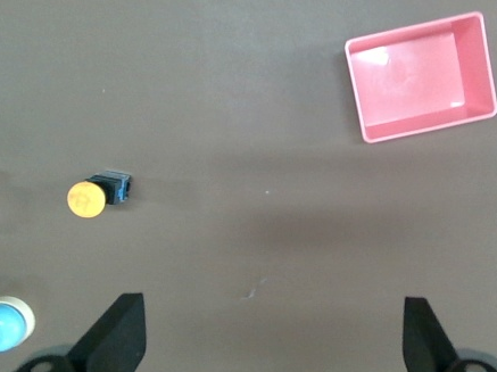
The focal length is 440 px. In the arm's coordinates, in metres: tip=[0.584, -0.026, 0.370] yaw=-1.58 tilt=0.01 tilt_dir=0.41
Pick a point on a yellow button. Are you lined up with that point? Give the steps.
Yellow button: at (85, 197)
Where the gripper would land: (297, 164)
Offset right in the image ≈ -0.222 m
Offset up in the image ≈ -0.021 m
Image right, in the arm's axes = (cos(yaw), sin(yaw)) = (cos(-1.58), sin(-1.58)) = (-0.009, -1.000)
Image up, in the arm's axes = (-sin(yaw), cos(yaw)) = (1.000, -0.009)
Move = offset right × image right + offset up × image up = -0.222 × (-0.009, -1.000) + (-0.021) × (1.000, -0.009) = (-0.019, 0.222) m
New position = tip + move = (0.584, -0.026) + (-0.019, 0.222) = (0.565, 0.196) m
Distance to move = √((-0.019)² + 0.222²) = 0.223 m
Lined up (within 0.02 m)? 0.223 ≥ 0.02, so no
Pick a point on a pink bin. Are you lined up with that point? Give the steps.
Pink bin: at (422, 76)
Where the gripper would land: (297, 164)
Offset right in the image ≈ 0.149 m
Offset up in the image ≈ 0.104 m
Image right, in the arm's axes = (cos(yaw), sin(yaw)) = (cos(-1.58), sin(-1.58)) = (-0.009, -1.000)
Image up, in the arm's axes = (-sin(yaw), cos(yaw)) = (1.000, -0.009)
Move = offset right × image right + offset up × image up = 0.149 × (-0.009, -1.000) + 0.104 × (1.000, -0.009) = (0.103, -0.150) m
New position = tip + move = (0.584, -0.026) + (0.103, -0.150) = (0.687, -0.176) m
Distance to move = √(0.103² + (-0.150)²) = 0.182 m
Lined up (within 0.02 m)? 0.182 ≥ 0.02, so no
